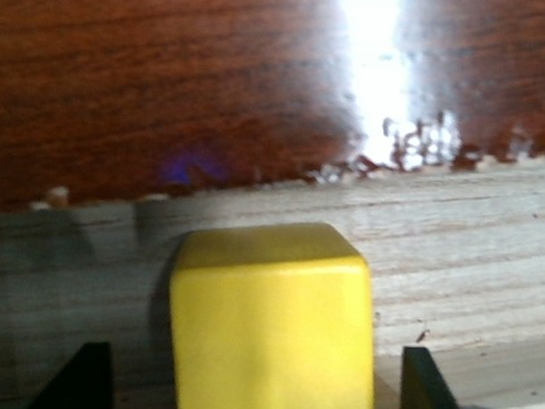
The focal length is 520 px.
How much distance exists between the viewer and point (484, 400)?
162 millimetres

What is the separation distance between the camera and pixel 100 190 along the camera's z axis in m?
0.085

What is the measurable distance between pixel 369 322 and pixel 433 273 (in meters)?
0.061

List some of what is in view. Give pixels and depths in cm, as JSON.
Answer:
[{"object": "block", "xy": [270, 340], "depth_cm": 13.1}]

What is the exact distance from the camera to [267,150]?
0.087 m

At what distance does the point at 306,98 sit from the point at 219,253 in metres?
0.067

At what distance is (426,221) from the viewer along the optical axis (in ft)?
0.600

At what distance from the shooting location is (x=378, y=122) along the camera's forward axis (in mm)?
88

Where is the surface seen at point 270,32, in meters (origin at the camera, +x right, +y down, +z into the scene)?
(0.000, -0.029, 0.085)

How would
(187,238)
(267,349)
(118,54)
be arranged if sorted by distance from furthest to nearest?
(187,238), (267,349), (118,54)

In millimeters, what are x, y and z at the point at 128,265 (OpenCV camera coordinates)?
(-48, 20, 176)

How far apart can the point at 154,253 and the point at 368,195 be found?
0.075 metres

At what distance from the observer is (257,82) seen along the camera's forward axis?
86 millimetres

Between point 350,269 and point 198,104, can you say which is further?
point 350,269

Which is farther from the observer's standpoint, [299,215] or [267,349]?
[299,215]

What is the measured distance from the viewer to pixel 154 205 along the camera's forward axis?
0.569 ft

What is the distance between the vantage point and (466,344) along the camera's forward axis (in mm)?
191

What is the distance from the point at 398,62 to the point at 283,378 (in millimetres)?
84
